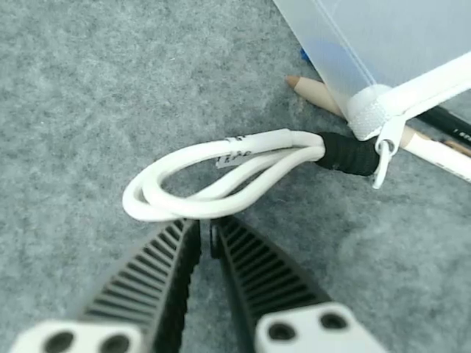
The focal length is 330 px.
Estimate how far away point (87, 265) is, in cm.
13.7
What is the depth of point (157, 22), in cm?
16.1
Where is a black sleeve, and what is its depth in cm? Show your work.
Pixel: (349, 154)
Endpoints: (325, 151), (380, 157)
Size in the image = √((380 - 325)² + (157 - 151)²) = 55 px
Physical size ≈ 2.5 cm
Distance = focal length · physical size / size in the image = 330 · 2.5 / 55 = 15.0 cm
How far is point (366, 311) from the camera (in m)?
0.138
